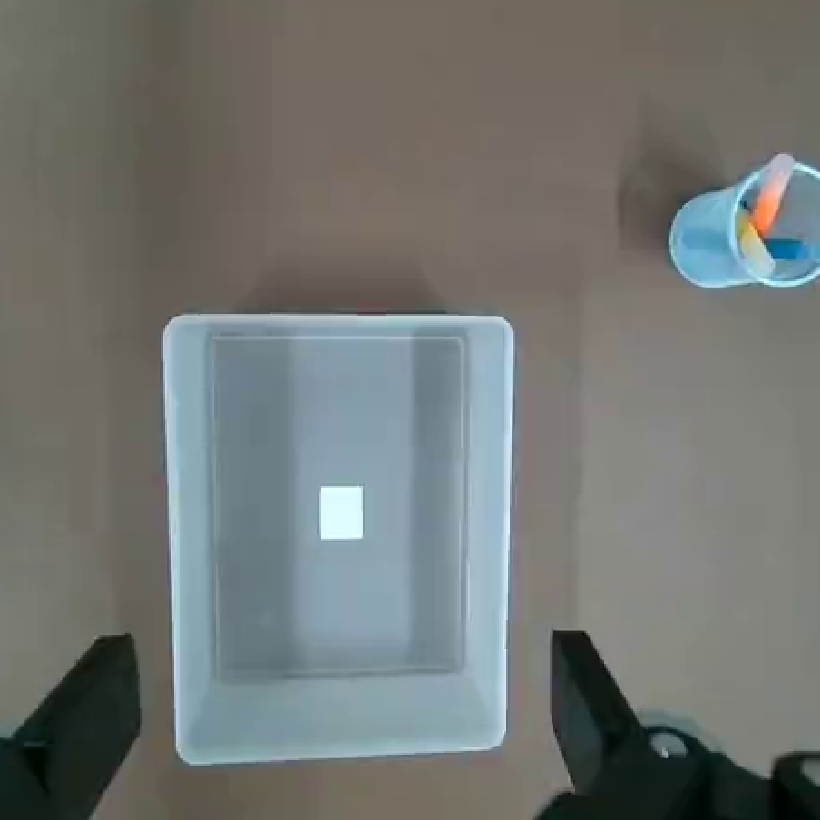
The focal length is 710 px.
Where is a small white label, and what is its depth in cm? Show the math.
Location: (340, 501)
Edges: (341, 487), (341, 539)
Size in the image = 539 − 487 = 52 px
Physical size ≈ 4.5 cm
Distance from the camera = focal length × physical size ÷ size in the image = 710 × 4.5 ÷ 52 = 61.4 cm
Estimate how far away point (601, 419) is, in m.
0.61
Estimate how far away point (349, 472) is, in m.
0.59
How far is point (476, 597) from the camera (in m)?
0.58
